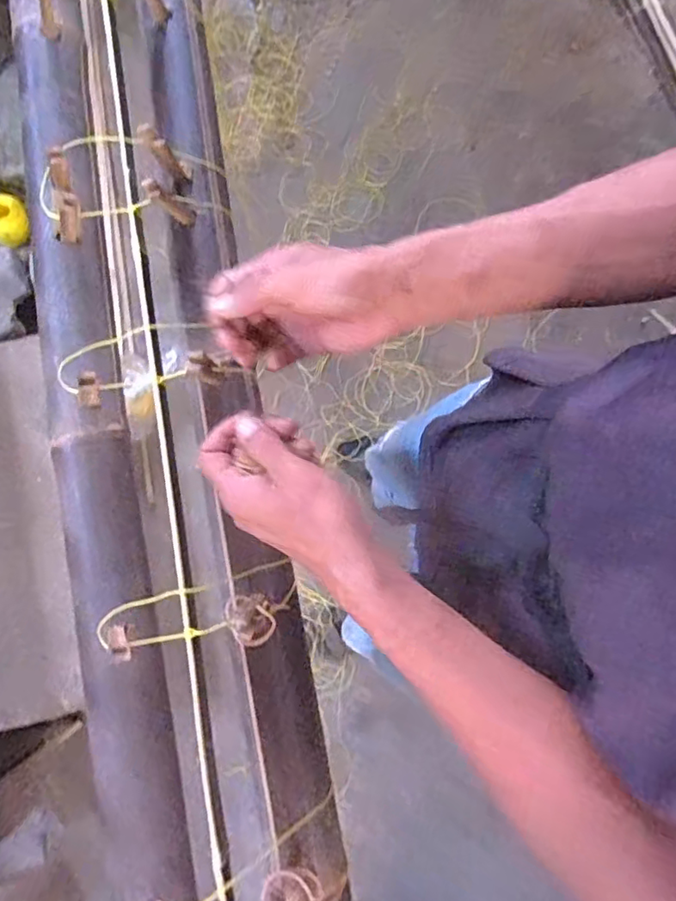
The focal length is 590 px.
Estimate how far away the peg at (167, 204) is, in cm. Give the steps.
Edges: (142, 182), (194, 223)
Real size ≈ 5.2 cm
Apparent size = √((194 − 142)² + (223 − 182)²) = 66 px
Distance from the camera = focal length × real size ÷ apparent size = 590 × 5.2 ÷ 66 = 46.5 cm
